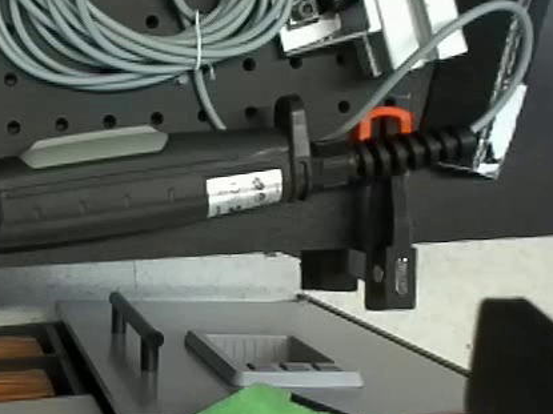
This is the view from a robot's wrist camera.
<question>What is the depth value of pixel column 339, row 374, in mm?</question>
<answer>It's 833 mm away.</answer>
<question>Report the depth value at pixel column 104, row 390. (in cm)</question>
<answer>The camera is 78.8 cm from pixel column 104, row 390.</answer>
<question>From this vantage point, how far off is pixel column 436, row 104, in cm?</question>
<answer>The camera is 63.8 cm from pixel column 436, row 104.</answer>
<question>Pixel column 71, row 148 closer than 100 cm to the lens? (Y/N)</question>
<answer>Y</answer>
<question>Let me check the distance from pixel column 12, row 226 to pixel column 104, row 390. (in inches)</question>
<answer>It comes to 12.7 in.</answer>
